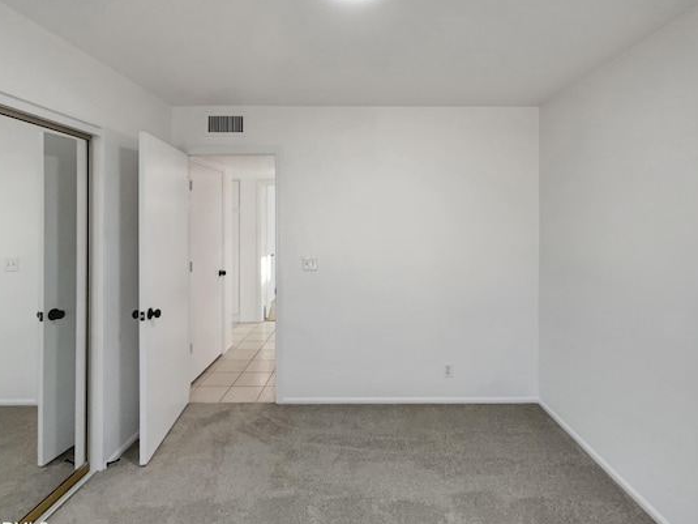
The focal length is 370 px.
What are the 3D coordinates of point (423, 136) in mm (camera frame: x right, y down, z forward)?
(618, -1036, 2995)

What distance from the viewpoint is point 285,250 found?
3.09 metres

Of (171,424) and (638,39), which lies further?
(171,424)

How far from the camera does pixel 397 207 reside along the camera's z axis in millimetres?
3043

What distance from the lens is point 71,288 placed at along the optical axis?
7.16 feet

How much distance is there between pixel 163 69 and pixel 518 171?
2.69 metres

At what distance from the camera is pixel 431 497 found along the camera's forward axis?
2.06 m

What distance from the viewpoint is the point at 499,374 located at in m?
3.11

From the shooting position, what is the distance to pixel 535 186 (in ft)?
9.81

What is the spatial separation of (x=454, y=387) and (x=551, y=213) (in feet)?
5.27

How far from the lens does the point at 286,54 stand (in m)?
2.08

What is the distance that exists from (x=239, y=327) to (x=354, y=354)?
10.4 feet

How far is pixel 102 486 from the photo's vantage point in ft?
7.27

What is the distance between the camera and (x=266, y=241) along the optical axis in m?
6.70

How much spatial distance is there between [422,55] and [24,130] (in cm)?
206

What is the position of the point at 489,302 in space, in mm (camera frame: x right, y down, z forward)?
(1176, 329, 3068)

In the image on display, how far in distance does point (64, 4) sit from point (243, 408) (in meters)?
2.77

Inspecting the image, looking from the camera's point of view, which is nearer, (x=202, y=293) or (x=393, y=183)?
(x=393, y=183)

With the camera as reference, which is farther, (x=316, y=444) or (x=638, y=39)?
(x=316, y=444)

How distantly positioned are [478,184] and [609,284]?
1232 mm

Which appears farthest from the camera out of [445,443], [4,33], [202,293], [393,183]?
[202,293]

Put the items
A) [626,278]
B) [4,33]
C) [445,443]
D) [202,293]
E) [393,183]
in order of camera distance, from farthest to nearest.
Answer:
1. [202,293]
2. [393,183]
3. [445,443]
4. [626,278]
5. [4,33]

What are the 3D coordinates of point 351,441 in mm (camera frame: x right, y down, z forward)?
(25, 1216, 2611)
